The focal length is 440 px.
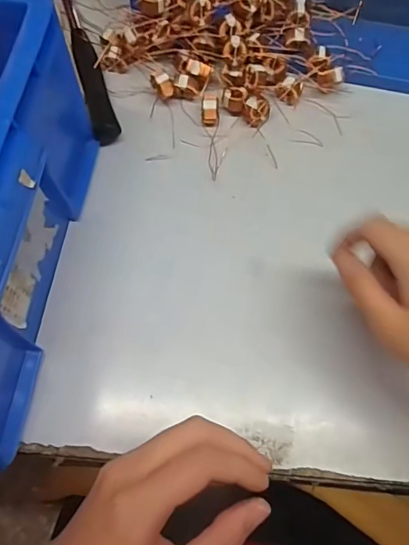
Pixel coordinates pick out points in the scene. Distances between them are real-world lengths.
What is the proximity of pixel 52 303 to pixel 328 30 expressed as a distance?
1.208 ft

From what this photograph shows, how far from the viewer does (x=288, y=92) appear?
16.63 inches

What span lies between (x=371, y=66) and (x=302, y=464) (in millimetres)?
373

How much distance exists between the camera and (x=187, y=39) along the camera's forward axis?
16.77 inches

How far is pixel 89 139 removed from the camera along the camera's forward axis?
413 millimetres

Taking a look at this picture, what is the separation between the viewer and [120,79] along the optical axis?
46.0 cm

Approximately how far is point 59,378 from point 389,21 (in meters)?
0.454

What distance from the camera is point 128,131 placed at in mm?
427

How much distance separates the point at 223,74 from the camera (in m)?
0.430

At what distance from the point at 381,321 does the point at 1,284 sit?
0.723 ft

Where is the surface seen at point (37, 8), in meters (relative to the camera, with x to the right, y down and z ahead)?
(-0.105, -0.167, 0.291)

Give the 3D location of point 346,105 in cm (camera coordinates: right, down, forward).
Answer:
(14.8, -17.2, 45.4)

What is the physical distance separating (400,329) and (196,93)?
299 mm

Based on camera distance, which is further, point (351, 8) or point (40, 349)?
point (351, 8)

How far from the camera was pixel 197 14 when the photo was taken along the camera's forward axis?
39.7cm

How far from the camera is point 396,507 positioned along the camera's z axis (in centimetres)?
36.3

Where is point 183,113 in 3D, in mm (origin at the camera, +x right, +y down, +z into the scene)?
(-19, -151, 426)

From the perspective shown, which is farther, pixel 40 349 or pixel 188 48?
pixel 188 48

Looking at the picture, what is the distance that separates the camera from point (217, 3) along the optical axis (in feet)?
1.367

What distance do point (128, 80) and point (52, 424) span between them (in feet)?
1.101
